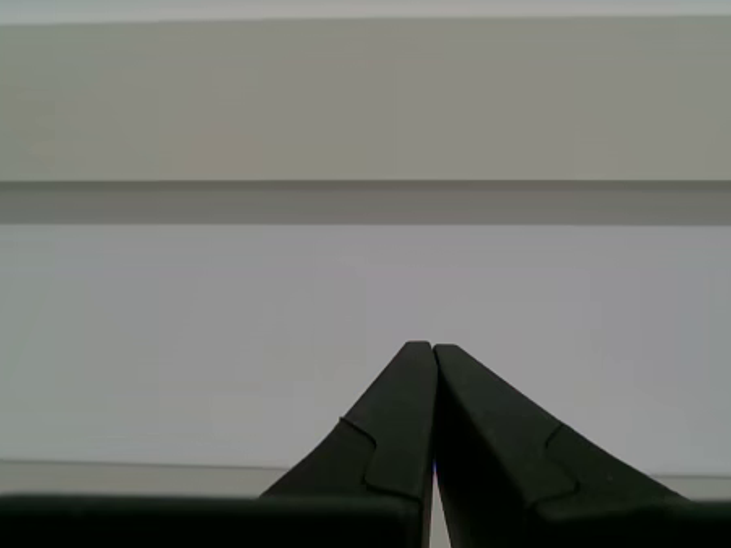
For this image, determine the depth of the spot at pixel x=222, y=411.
Around 0.535 m.
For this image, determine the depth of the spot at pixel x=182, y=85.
Around 0.371 m.
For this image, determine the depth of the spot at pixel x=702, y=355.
Around 0.479 m.
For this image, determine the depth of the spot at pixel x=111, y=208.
Around 0.458 m.
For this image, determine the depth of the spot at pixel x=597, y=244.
Around 0.445 m.
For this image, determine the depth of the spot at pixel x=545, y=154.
Around 0.380 m.
